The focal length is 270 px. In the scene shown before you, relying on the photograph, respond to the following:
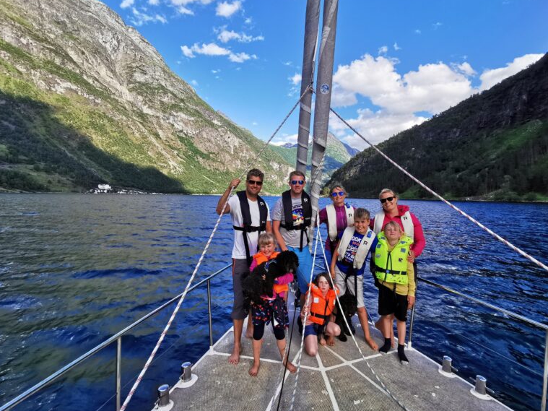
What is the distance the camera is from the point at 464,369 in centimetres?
708

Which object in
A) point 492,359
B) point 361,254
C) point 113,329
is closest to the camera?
point 361,254

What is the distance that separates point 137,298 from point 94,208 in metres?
49.1

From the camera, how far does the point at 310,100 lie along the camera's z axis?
5.33 m

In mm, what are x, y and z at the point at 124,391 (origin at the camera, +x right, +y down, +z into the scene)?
(-3312, 4130, 6260)

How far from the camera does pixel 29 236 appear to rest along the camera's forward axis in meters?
24.8

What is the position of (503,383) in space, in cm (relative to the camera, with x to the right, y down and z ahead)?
(560, 432, 663)

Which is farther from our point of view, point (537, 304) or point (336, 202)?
point (537, 304)

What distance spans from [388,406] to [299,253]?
2.51 meters

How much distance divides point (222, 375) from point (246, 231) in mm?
2140

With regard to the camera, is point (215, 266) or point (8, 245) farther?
point (8, 245)

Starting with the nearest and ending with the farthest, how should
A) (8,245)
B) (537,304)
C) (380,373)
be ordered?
(380,373)
(537,304)
(8,245)

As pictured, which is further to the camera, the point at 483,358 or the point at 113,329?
the point at 113,329

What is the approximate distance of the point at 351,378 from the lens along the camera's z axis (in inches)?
156

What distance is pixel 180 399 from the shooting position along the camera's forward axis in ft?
11.6

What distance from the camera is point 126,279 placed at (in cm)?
1405

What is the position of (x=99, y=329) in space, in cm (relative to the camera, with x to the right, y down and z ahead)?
(-568, 402, 916)

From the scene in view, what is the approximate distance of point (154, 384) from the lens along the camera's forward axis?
6506 millimetres

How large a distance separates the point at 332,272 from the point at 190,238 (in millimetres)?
23225

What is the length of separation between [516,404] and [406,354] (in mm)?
3535

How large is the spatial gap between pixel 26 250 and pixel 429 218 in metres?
51.8

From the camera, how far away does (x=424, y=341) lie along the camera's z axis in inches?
331

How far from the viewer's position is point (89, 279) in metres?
14.1
